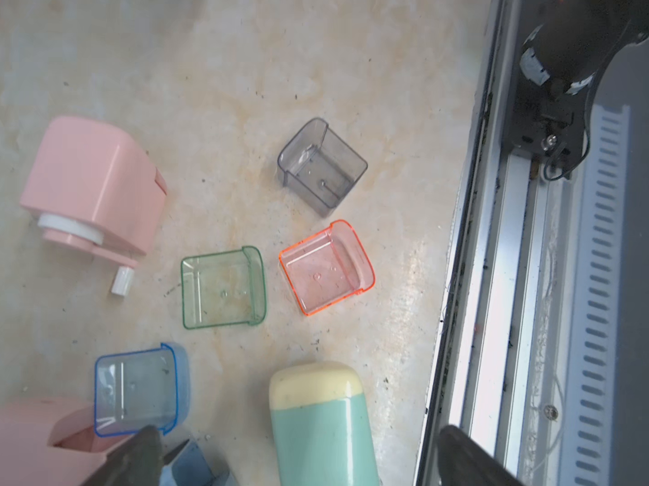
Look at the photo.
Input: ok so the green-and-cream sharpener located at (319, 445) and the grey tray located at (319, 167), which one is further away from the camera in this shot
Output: the grey tray
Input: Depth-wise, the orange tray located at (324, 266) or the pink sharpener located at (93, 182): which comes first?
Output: the pink sharpener
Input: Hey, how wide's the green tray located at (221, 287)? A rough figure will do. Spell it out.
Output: sixty-six millimetres
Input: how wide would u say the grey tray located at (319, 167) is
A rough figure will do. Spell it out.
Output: sixty-five millimetres
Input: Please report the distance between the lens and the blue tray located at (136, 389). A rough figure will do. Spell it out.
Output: two hundred twenty-four millimetres
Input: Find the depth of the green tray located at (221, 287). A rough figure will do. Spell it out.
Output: two hundred forty-four millimetres
